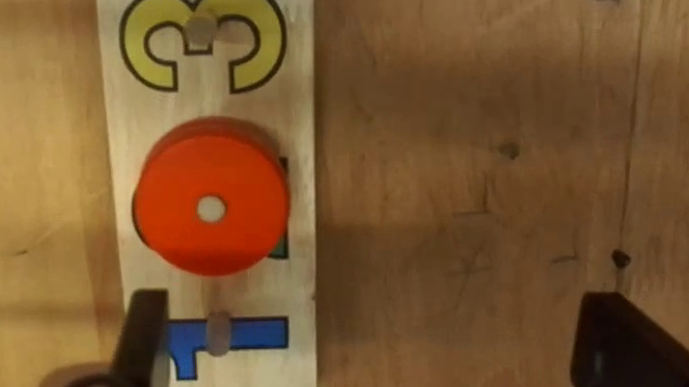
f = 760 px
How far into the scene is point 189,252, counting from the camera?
18.1 cm
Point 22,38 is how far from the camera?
19.1 cm
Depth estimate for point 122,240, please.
20.8 cm
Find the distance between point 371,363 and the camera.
23.0 cm
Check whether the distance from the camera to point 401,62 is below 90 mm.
no
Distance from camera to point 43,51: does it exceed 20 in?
no
